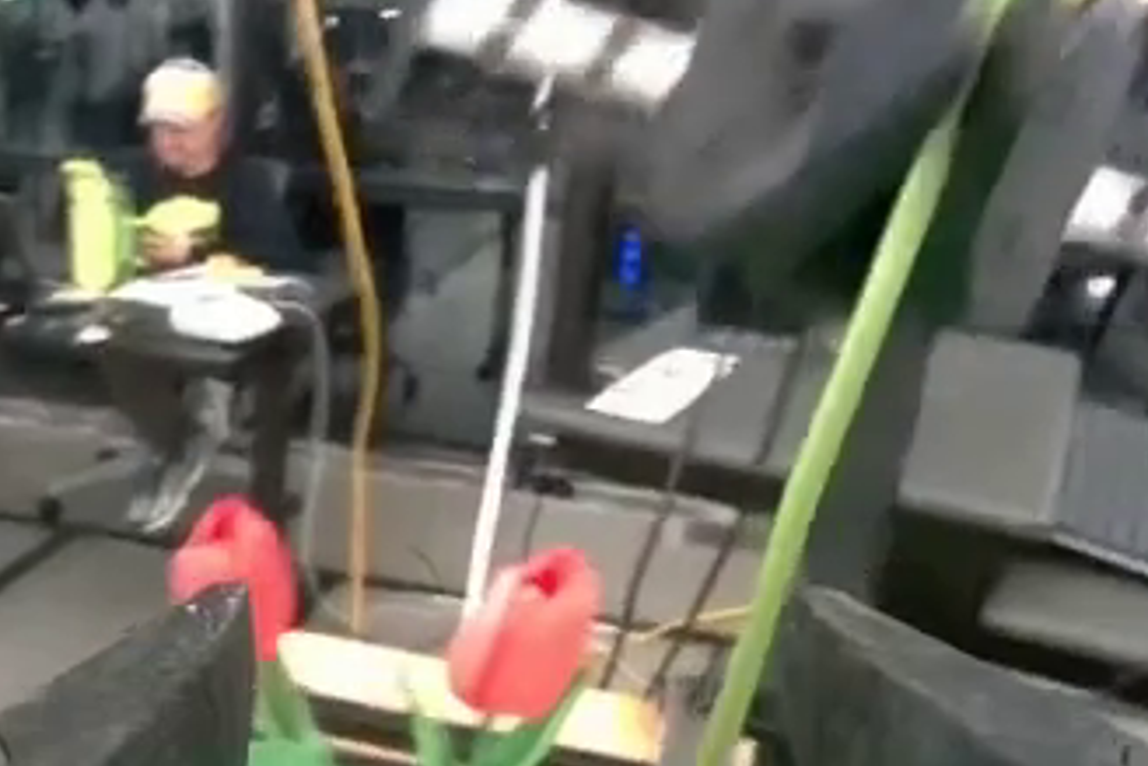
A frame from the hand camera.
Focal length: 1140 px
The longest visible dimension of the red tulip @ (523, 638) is 4.5 cm.
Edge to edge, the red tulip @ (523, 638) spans 2.9 cm.
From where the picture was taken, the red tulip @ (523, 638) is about 27.5 cm away.
